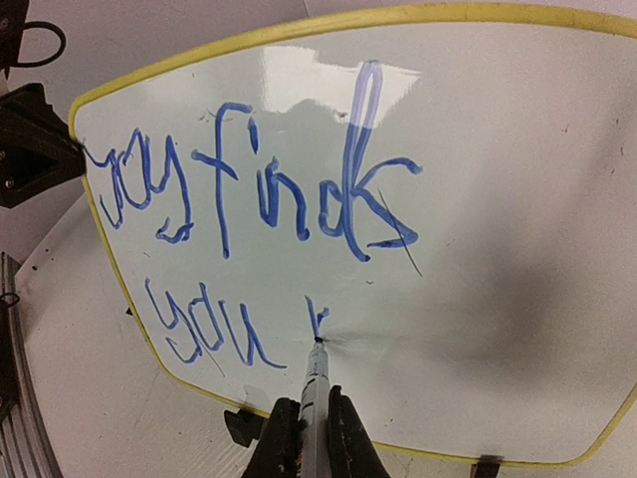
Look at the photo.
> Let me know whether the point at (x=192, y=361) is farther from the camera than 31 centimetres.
no
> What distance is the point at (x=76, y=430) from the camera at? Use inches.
10.2 inches.
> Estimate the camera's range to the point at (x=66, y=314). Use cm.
It's about 34.9 centimetres away.
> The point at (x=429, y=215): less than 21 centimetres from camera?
yes
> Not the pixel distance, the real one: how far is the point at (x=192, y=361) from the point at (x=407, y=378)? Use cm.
Somewhere around 14.4 centimetres.
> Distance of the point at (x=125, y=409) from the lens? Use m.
Approximately 0.260 metres.
